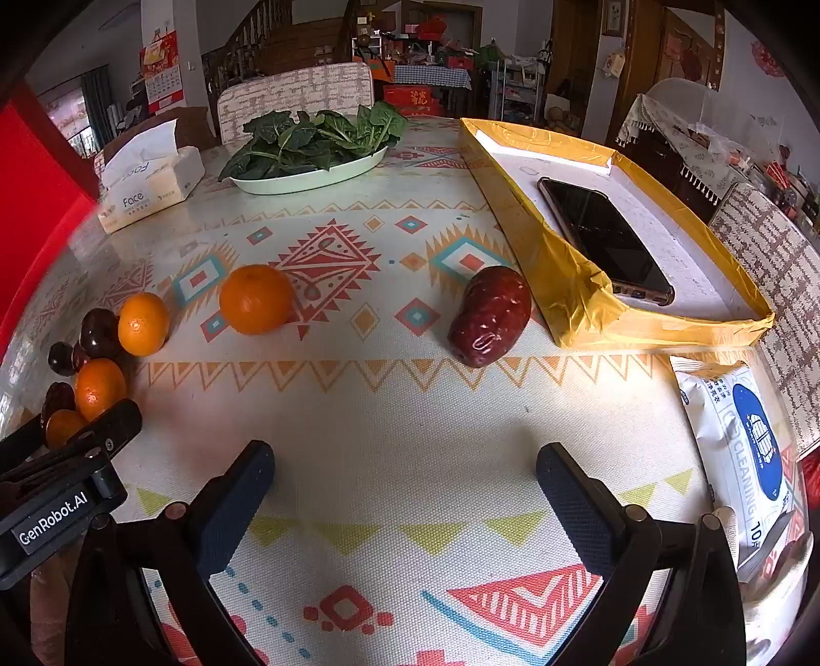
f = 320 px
(1) If the camera were focused on the phone, would switching to the red date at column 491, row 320 mean focusing farther away?
Solution: No.
(2) Adding atmospheric haze in post, where far objects fade toward gray, which of the red date or the phone would fade more toward gray?
Solution: The phone.
